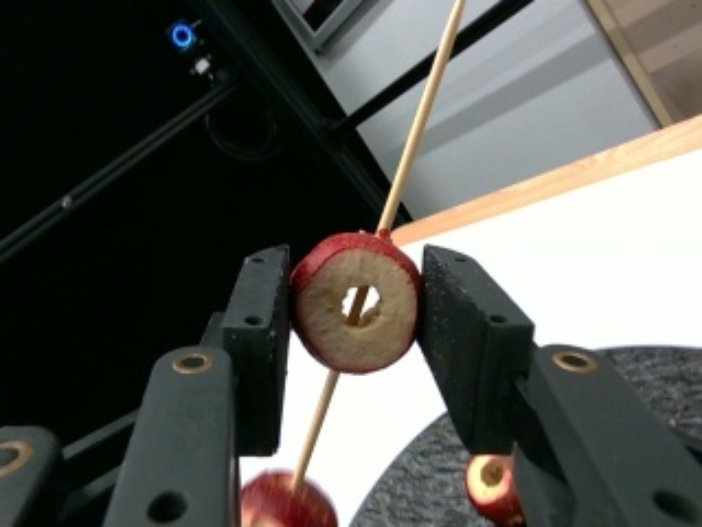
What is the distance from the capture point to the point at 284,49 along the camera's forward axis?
1517 mm

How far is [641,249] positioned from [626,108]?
1.25 meters

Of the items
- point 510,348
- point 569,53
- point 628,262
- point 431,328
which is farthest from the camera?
point 569,53

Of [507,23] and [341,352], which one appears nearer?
[341,352]

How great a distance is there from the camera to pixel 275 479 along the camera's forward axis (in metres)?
0.12

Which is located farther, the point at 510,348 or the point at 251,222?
the point at 251,222

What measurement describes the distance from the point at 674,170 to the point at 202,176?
50.97 inches

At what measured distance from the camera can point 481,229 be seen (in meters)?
0.45

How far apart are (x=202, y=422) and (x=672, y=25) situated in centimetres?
151.2

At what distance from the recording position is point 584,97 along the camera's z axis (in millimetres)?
1360

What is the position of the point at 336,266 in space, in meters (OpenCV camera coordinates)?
(-0.003, 0.001, 0.102)

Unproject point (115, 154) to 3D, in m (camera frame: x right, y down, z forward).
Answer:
(-0.649, -0.299, 1.264)

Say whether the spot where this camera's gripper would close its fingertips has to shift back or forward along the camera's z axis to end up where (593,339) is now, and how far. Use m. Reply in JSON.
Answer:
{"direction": "forward", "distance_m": 0.142}

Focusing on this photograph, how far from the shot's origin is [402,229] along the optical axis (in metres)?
0.64

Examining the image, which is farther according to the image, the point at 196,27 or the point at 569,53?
the point at 196,27

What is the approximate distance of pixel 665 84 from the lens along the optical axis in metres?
1.32

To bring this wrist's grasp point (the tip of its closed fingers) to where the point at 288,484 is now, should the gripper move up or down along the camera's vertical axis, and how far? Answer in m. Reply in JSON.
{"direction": "down", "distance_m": 0.047}

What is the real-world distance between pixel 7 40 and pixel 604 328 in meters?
1.46

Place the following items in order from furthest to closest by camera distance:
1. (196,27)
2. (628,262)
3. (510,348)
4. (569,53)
(196,27)
(569,53)
(628,262)
(510,348)

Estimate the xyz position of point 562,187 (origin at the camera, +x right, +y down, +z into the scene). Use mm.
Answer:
(187, -67, 435)

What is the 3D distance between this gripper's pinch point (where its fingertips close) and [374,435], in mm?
226

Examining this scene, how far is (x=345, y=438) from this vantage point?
33.3 cm

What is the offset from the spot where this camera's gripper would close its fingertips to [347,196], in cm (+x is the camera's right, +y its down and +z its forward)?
(-1.5, -23.1, 149.2)

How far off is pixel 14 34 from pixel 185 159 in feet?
1.69

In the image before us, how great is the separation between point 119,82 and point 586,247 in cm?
136.5

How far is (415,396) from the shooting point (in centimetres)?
31.6

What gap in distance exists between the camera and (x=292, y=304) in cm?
10.5
